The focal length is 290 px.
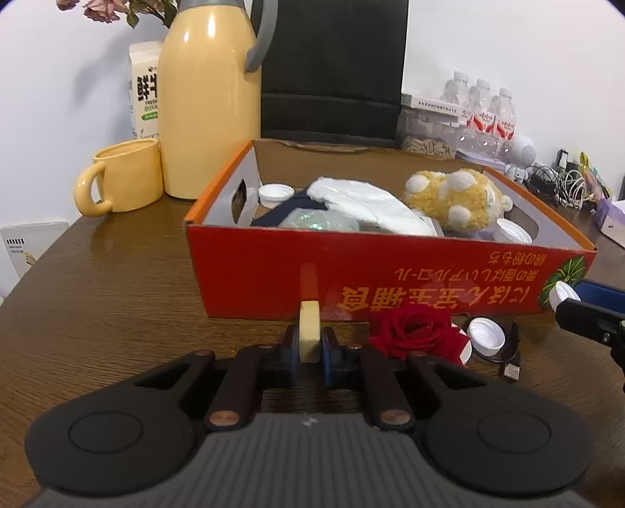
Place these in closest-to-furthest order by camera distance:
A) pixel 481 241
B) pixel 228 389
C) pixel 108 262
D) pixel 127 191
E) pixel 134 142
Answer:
pixel 228 389, pixel 481 241, pixel 108 262, pixel 127 191, pixel 134 142

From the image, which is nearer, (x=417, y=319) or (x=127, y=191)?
(x=417, y=319)

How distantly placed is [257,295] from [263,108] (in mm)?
368

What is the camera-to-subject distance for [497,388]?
0.061 m

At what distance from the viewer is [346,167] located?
0.355m

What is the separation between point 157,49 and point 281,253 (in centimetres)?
41.8

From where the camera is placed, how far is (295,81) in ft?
1.328

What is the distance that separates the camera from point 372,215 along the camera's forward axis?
191 millimetres

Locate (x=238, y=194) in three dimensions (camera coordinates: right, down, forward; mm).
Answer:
(-65, -60, 253)

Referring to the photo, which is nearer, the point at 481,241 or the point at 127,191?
the point at 481,241

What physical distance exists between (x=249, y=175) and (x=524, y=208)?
1.048ft

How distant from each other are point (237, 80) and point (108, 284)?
0.256 metres

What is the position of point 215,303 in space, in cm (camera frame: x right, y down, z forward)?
(-6.1, 2.8, 17.8)

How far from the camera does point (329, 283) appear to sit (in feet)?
0.550

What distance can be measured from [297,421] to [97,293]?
0.222 metres

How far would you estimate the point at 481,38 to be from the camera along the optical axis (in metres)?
0.421

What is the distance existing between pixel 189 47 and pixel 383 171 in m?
0.287

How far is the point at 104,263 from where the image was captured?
22.8 centimetres

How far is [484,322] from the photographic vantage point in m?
0.180

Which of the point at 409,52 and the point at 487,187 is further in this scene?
the point at 409,52

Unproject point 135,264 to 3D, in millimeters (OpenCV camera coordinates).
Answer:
(-159, 3, 232)

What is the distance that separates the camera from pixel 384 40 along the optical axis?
14.07 inches

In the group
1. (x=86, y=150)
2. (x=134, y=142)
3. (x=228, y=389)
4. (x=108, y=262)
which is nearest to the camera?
(x=228, y=389)
